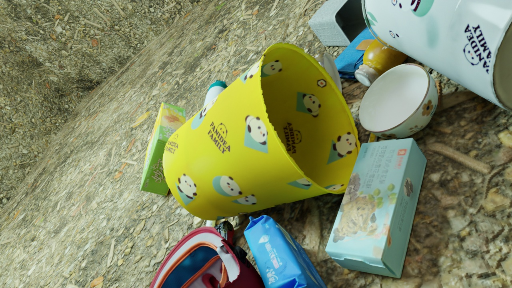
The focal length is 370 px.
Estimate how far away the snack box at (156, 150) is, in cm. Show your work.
Edge pixels: (173, 105), (152, 192)
Real size ≈ 23.4 cm
Apparent size = √((173 - 152)² + (192 - 105)²) = 89 px
Distance from the camera = focal length × real size / apparent size = 370 × 23.4 / 89 = 97.3 cm
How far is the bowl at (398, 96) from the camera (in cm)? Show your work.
Edge pixels: (361, 101), (438, 101)
Real size ≈ 11.2 cm
Apparent size = 438 - 361 = 77 px
Distance from the camera = focal length × real size / apparent size = 370 × 11.2 / 77 = 53.8 cm
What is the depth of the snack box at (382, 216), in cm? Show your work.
Edge pixels: (391, 139), (361, 271)
Real size ≈ 17.1 cm
Apparent size = √((391 - 361)² + (271 - 139)²) = 135 px
Distance from the camera = focal length × real size / apparent size = 370 × 17.1 / 135 = 46.9 cm
